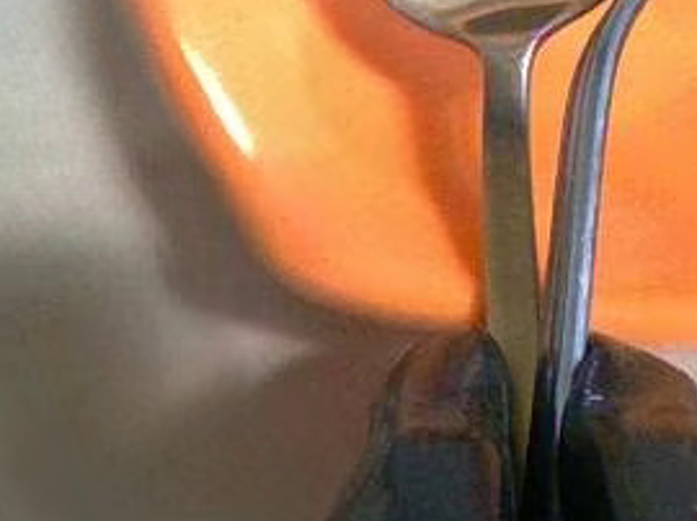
### In terms of distance from the camera, does the spot at pixel (47, 212) exceed the spot at pixel (132, 470)?
(A) Yes (B) No
A

### In terms of distance from the camera, does the spot at pixel (68, 60) exceed the spot at pixel (551, 14)?
(A) Yes (B) No
A

### Find the real distance, not the image one, between the spot at pixel (551, 14) and the spot at pixel (47, 212).
(A) 31.2 centimetres (B) 9.9 centimetres (C) 17.6 centimetres
B

### Give me the depth of the spot at pixel (391, 9).
(A) 23.9 centimetres (B) 14.5 centimetres
B

### If you measured straight from the spot at pixel (132, 470) to the spot at pixel (391, 9) with a ruler, what would you get?
(A) 13.3 centimetres (B) 7.3 centimetres (C) 4.0 centimetres (D) 2.2 centimetres
B

### For this image, determine the depth of the spot at pixel (373, 205).
(A) 3.1 centimetres (B) 1.5 centimetres (C) 13.3 centimetres (D) 6.4 centimetres
C

### How far back from the lens is the spot at pixel (256, 9)?
(A) 14.7 centimetres (B) 8.4 centimetres
A

### Could you tell me how far apart the spot at pixel (256, 9) and the spot at pixel (68, 60) really are?
(A) 4.4 centimetres (B) 11.5 centimetres (C) 7.1 centimetres (D) 2.7 centimetres
C

